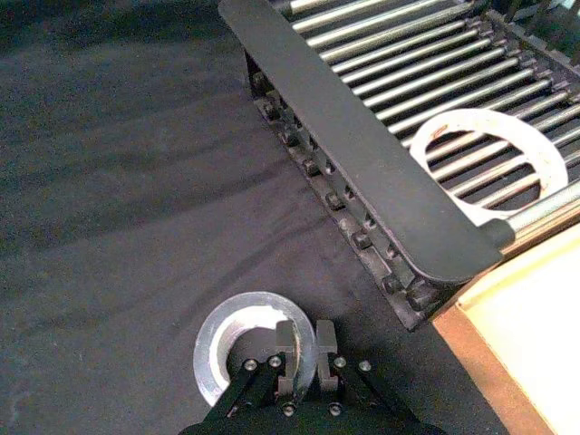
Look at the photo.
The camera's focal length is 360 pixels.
Does the spot at pixel [519, 310] appear closer to the camera than the spot at pixel [316, 35] in this picture?
A: No
B: Yes

B

I'd like the distance from the camera to the spot at pixel [31, 83].
A: 0.32m
B: 0.50m
C: 0.77m

A

How far from the camera would you say the cloth located at [237, 344] is?
A: 0.38m
B: 0.19m

B

If you stretched a string from the spot at pixel [512, 269] straight to the cloth located at [237, 344], how long would it be?
A: 0.43m
B: 0.14m
C: 0.25m

B

